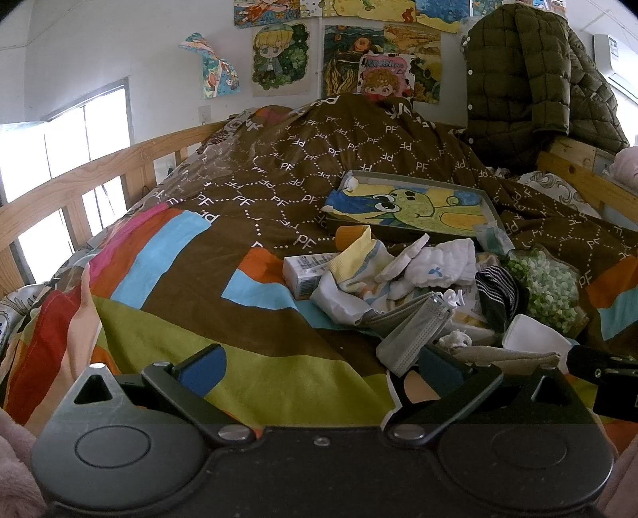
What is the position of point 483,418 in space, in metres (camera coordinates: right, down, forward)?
(0.040, 0.036, 0.061)

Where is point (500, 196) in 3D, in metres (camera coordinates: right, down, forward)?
(0.443, -0.196, 0.631)

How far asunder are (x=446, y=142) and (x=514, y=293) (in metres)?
0.63

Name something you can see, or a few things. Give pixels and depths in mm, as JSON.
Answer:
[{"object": "grey face mask", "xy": [415, 331], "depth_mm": 279}, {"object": "small white box", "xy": [307, 271], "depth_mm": 406}, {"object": "green jacket", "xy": [527, 80], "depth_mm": 646}]

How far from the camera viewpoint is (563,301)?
0.33m

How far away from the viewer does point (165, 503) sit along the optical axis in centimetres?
3.4

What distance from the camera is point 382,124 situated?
80.7cm

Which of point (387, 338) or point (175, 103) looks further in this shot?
point (175, 103)

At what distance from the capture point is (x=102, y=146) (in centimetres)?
133.0

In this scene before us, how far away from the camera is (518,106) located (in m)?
0.72

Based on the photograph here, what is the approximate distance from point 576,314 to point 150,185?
90.4 centimetres

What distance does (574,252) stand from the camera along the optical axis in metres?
0.41

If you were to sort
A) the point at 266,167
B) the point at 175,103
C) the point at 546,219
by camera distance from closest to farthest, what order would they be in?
the point at 546,219
the point at 266,167
the point at 175,103

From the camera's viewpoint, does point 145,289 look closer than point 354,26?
Yes

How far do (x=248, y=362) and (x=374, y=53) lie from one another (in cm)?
133.6

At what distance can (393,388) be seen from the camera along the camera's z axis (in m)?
0.26

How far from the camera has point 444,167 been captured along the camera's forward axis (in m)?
0.74

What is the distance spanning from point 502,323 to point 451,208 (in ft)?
1.38
